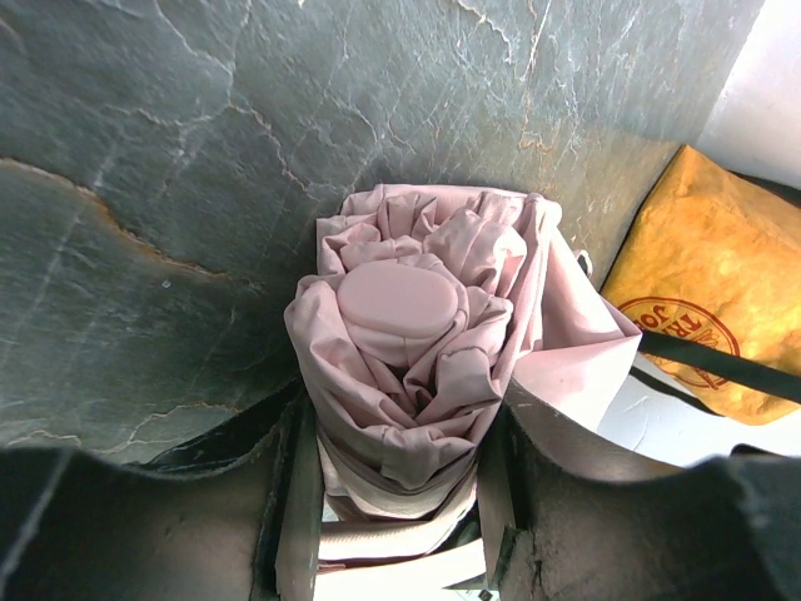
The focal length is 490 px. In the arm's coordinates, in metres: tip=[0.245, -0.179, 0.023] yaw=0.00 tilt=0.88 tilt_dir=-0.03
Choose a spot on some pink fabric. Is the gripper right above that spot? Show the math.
Pink fabric: at (404, 418)
Spot straight below the gripper: (353, 332)
Error right in the picture ≈ -0.026 m (measured parallel to the ground, though from here the point appears right of the landing spot)
Error up in the picture ≈ 0.037 m (measured parallel to the ground, though from here the point appears below the landing spot)
Picture right, in the arm's axes = (cos(yaw), sin(yaw)) = (cos(0.00), sin(0.00)) = (1.000, 0.000)
Picture up, in the arm's axes = (-sin(yaw), cos(yaw)) = (0.000, 1.000)
Move = error right × picture right + error up × picture up = -0.026 × (1.000, 0.000) + 0.037 × (0.000, 1.000) = (-0.026, 0.037) m
Target = tip + move = (0.245, -0.179) + (-0.026, 0.037) = (0.219, -0.142) m
Distance to move = √((-0.026)² + 0.037²) = 0.045 m
Lined up (within 0.02 m)? 0.045 ≥ 0.02, so no
